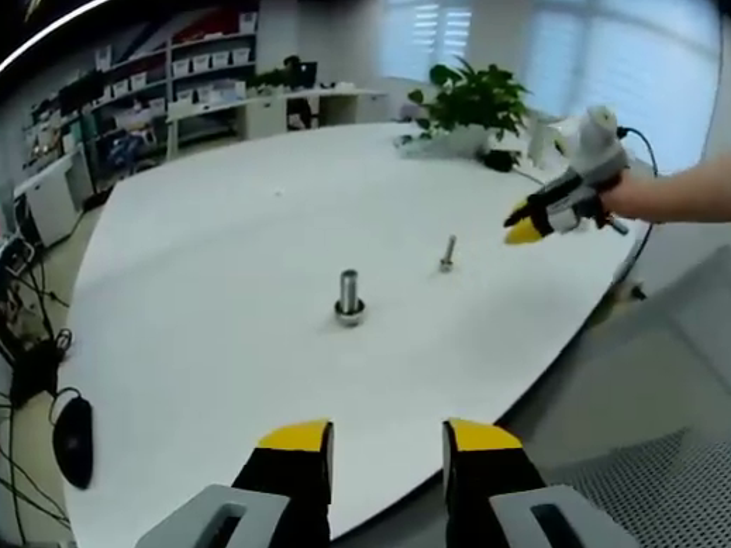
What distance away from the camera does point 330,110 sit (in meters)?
3.45

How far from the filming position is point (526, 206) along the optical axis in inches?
12.93

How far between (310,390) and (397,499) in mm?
138

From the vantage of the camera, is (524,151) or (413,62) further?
(413,62)

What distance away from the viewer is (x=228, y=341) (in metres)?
0.32

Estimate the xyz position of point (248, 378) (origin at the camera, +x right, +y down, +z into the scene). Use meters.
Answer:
(-0.127, 0.110, 0.289)

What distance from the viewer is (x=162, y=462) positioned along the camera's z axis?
0.654 feet

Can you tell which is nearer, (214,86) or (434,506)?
(434,506)

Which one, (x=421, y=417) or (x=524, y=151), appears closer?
(x=421, y=417)

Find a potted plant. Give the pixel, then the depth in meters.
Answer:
[475, 95], 0.783 meters

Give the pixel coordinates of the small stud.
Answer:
(448,251)

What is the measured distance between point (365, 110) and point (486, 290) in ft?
10.74

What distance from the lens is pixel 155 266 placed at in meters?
0.43

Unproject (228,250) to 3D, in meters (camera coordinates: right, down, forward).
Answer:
(-0.231, -0.042, 0.466)

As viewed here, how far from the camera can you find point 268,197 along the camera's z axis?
61.9 centimetres

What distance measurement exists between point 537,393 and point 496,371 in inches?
2.25

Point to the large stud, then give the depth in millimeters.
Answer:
(350, 296), 334 millimeters

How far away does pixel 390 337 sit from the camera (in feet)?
1.12

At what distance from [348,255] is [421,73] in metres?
3.49

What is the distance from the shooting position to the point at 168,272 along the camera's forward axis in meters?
0.42

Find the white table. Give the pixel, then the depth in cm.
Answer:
(196, 299), 37.5 cm
